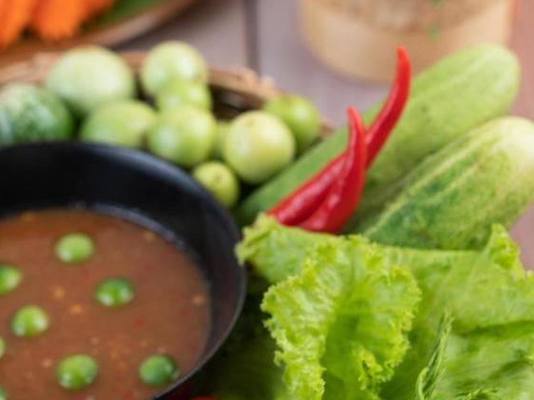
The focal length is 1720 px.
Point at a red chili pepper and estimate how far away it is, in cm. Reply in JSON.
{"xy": [332, 169], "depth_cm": 58.8}
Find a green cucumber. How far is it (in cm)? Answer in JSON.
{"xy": [418, 127], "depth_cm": 61.2}
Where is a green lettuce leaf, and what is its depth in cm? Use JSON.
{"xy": [319, 352], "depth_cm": 53.6}
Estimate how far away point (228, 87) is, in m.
0.679
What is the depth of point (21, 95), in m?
0.653
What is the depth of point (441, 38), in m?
0.744
